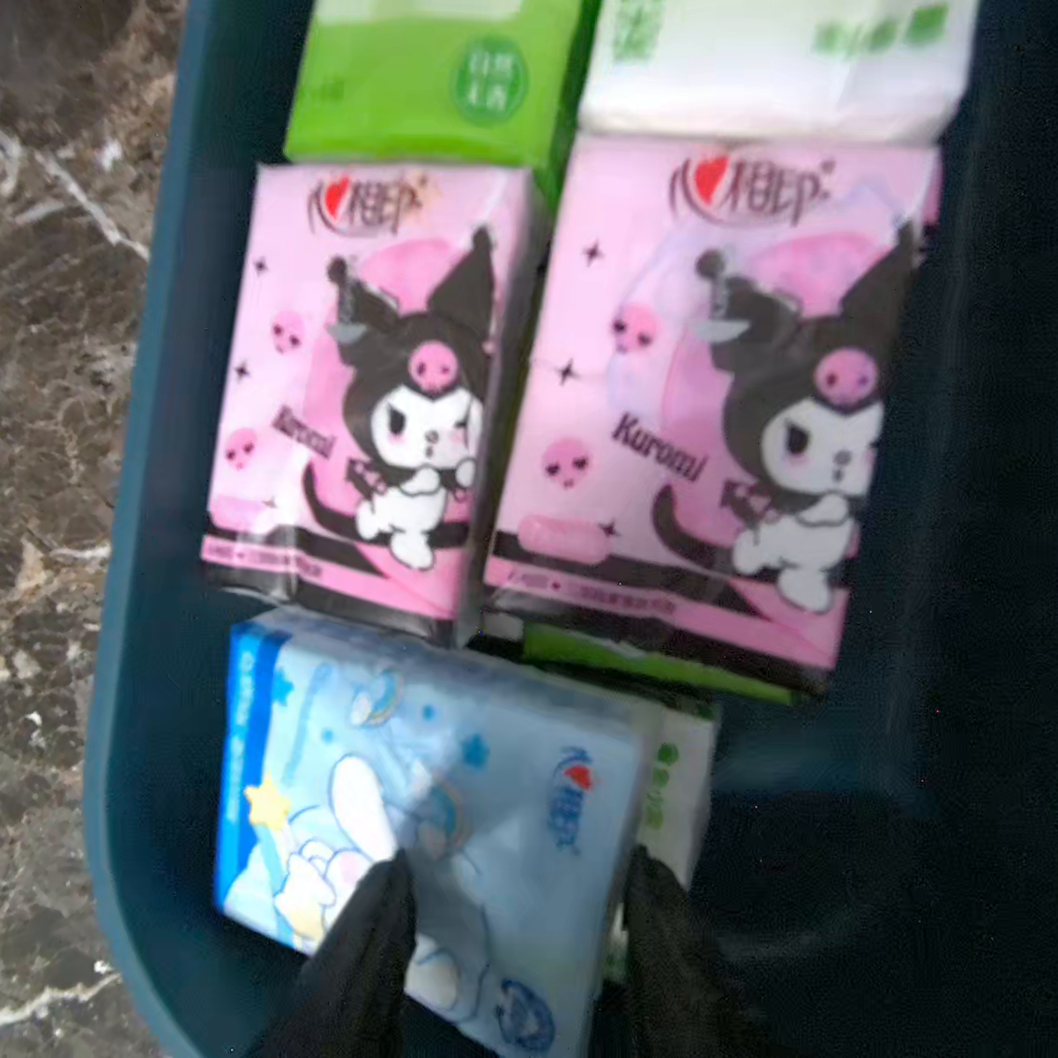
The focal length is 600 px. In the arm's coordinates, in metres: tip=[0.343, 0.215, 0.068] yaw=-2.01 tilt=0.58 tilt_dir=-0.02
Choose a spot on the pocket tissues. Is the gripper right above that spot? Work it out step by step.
Pocket tissues: pixel (368, 383)
Spot straight below the gripper: (513, 882)
Gap right in the image ≈ -0.022 m
Gap up in the image ≈ 0.075 m
Image right, in the arm's axes = (cos(yaw), sin(yaw)) = (cos(-2.01), sin(-2.01)) = (-0.425, -0.905)
Image up, in the arm's axes = (-sin(yaw), cos(yaw)) = (0.905, -0.425)
Move = gap right × image right + gap up × image up = -0.022 × (-0.425, -0.905) + 0.075 × (0.905, -0.425) = (0.077, -0.012) m
New position = tip + move = (0.343, 0.215) + (0.077, -0.012) = (0.420, 0.203) m
Distance to move = √(0.077² + (-0.012)²) = 0.078 m
Lined up (within 0.02 m)? 0.078 ≥ 0.02, so no
